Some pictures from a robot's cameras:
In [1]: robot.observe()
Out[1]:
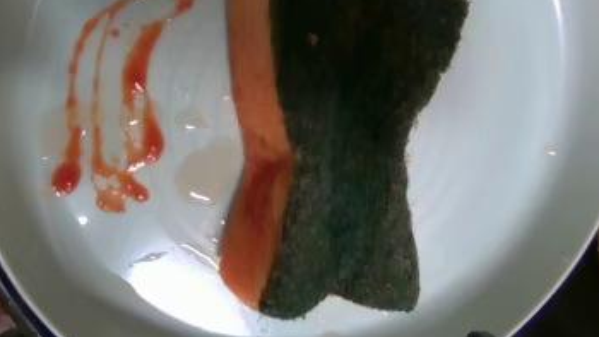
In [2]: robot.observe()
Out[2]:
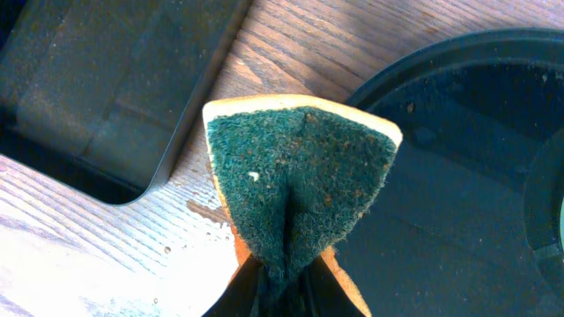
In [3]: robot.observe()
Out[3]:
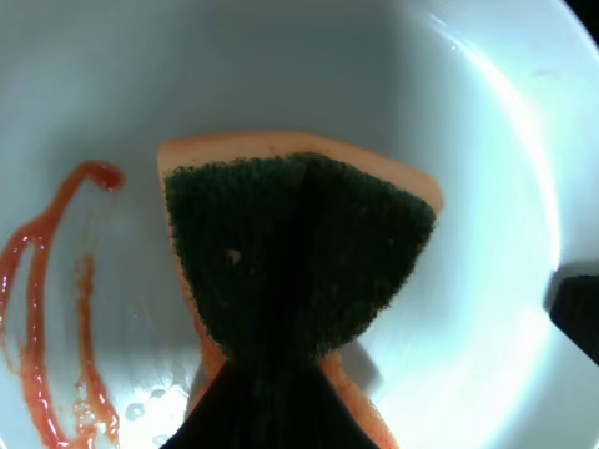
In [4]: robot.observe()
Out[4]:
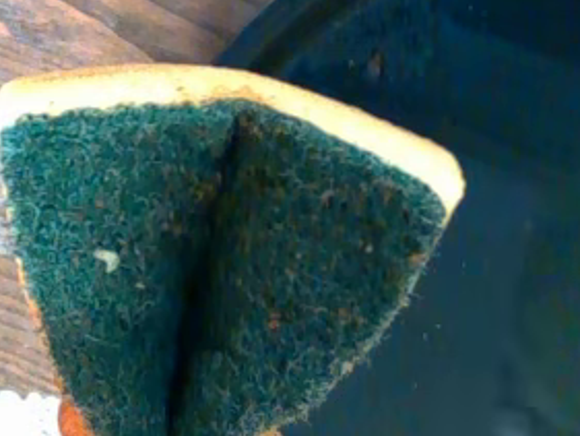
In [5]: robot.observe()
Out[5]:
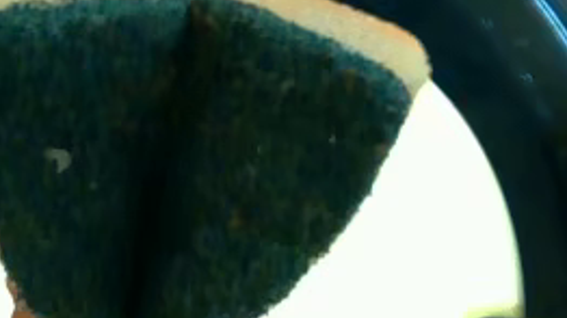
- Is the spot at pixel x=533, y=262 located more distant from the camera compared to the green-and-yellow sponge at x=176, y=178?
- yes
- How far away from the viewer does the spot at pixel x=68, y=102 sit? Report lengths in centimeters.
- approx. 6.9 cm
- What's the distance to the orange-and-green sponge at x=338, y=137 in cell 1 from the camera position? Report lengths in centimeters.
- approx. 13.6 cm
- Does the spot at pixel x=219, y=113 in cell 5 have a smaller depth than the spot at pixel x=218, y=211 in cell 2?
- yes
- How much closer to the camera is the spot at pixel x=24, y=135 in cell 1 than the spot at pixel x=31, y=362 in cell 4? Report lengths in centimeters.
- 5.9 cm
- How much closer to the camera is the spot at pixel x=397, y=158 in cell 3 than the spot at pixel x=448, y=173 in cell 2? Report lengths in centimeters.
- 11.3 cm
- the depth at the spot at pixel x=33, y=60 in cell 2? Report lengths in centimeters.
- approx. 23.4 cm
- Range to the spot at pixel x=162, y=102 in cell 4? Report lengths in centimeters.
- approx. 7.0 cm
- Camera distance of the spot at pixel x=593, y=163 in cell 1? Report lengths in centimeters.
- approx. 18.5 cm
